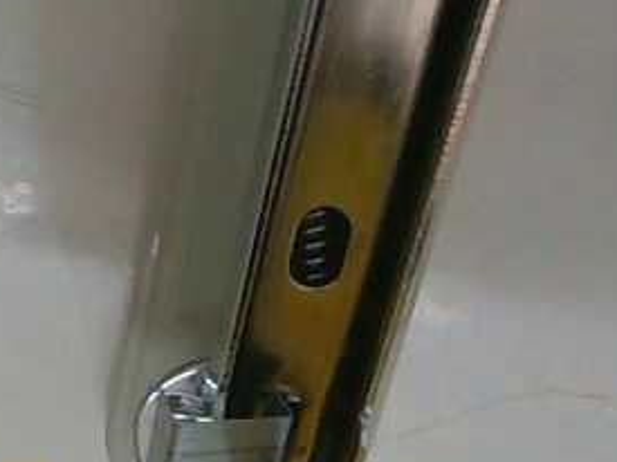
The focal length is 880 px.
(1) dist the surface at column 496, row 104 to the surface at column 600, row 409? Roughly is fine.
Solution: 0.05m
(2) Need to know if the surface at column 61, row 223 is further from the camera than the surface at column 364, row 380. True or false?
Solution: True
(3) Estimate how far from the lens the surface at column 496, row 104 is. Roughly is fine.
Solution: 0.11m
